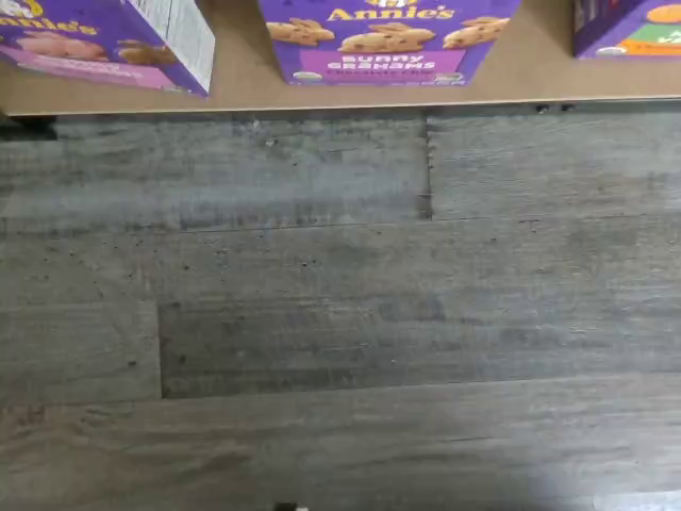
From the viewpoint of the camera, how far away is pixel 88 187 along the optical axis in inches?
21.86

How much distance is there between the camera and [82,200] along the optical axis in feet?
1.821

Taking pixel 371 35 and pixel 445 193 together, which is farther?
pixel 445 193

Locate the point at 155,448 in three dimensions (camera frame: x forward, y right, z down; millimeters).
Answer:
(552, -166, 155)

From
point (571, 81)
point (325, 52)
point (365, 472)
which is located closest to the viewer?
point (325, 52)

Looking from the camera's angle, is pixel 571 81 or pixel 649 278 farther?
pixel 649 278

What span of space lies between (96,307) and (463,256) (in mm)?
319

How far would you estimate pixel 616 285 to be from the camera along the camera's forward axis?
1.826 ft

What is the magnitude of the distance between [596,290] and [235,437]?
0.335 meters

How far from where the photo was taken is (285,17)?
34.9 cm

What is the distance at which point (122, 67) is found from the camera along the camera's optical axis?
41.1cm

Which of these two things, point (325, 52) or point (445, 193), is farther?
point (445, 193)

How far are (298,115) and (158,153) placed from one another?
126 millimetres

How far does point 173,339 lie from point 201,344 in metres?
0.024

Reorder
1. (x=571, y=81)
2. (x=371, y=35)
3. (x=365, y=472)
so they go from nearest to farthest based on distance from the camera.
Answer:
1. (x=371, y=35)
2. (x=571, y=81)
3. (x=365, y=472)

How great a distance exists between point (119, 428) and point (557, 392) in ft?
1.235

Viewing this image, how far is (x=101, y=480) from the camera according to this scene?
55.2cm

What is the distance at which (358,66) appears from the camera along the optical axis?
43.2 cm

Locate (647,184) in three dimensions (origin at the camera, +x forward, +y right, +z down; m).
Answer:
(0.558, 0.257, -0.071)

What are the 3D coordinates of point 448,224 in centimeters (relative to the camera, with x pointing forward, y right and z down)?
(55.6, 8.6, -3.7)

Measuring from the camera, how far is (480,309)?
55.5cm

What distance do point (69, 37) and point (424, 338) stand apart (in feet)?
1.145

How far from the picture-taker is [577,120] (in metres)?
0.559
